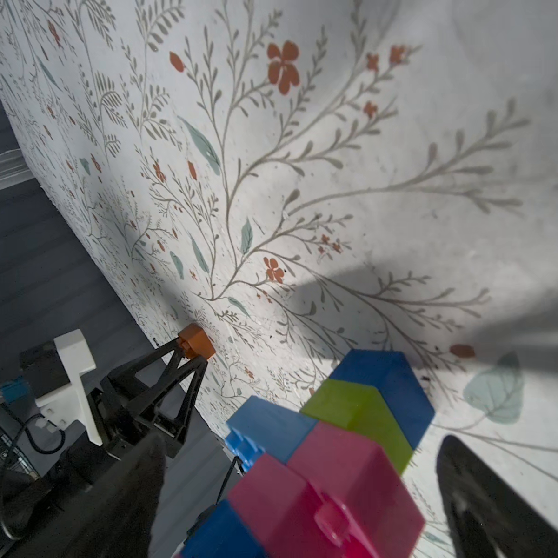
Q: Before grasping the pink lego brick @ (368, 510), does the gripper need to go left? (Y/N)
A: N
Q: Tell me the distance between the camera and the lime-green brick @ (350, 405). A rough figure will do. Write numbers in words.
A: Twelve centimetres
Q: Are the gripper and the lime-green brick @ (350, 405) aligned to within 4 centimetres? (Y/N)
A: Y
